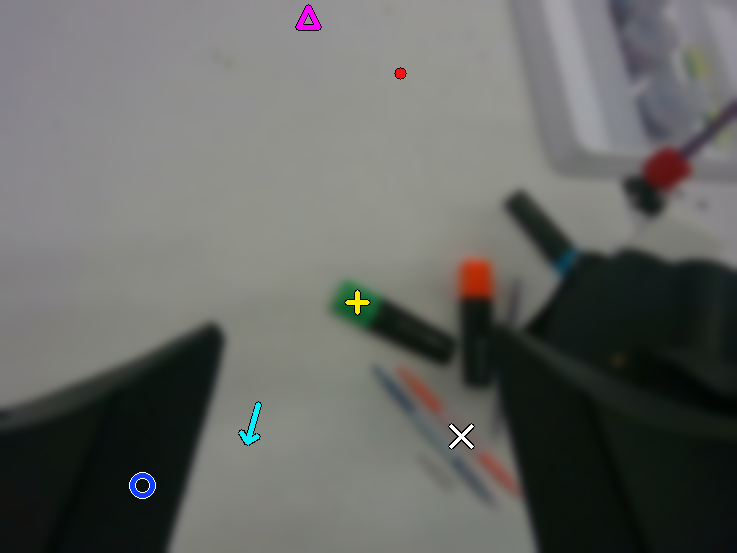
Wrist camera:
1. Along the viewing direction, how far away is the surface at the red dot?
43.5 centimetres
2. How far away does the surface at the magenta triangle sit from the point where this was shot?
42.5 centimetres
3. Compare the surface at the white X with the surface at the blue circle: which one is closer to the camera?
the surface at the blue circle
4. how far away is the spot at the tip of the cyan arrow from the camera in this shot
31.3 centimetres
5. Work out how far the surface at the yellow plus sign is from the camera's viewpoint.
34.4 centimetres
